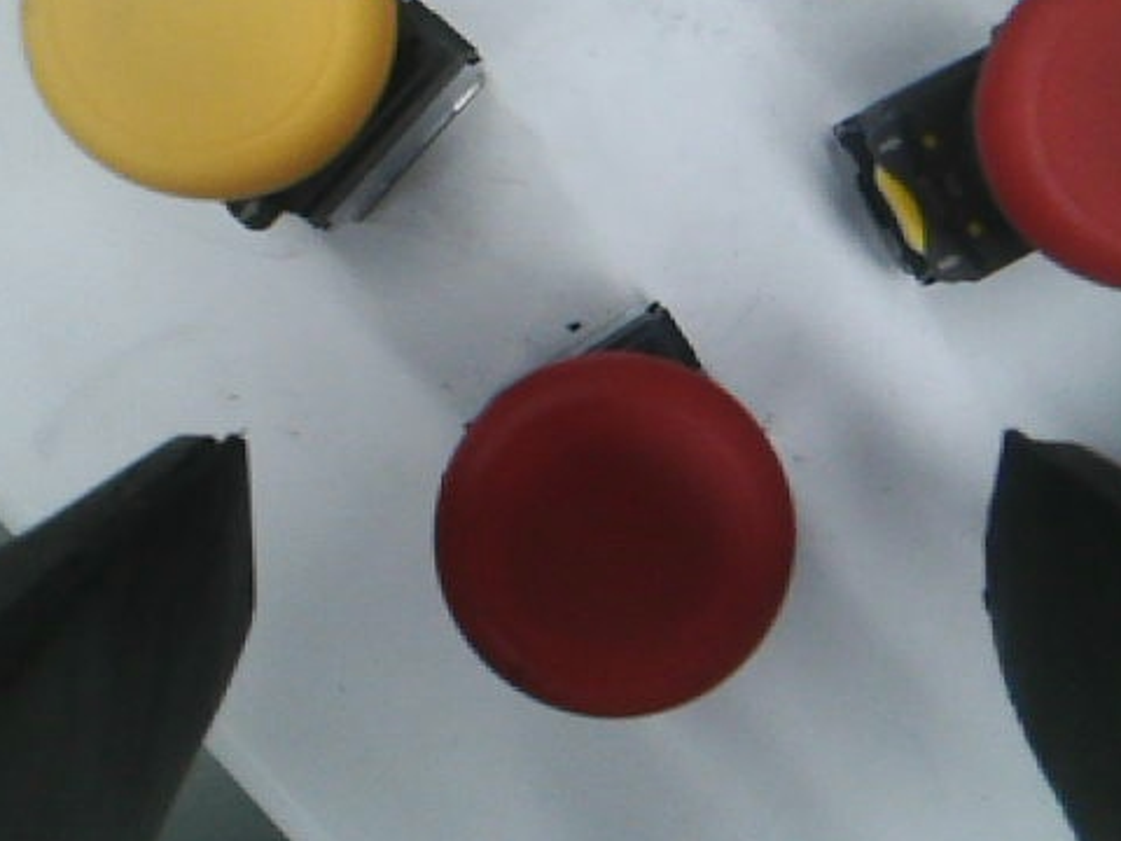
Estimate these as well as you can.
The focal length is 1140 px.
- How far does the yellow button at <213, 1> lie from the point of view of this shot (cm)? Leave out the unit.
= 11.8
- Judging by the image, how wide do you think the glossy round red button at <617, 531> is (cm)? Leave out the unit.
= 3.8
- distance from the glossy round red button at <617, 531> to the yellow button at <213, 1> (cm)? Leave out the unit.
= 6.9
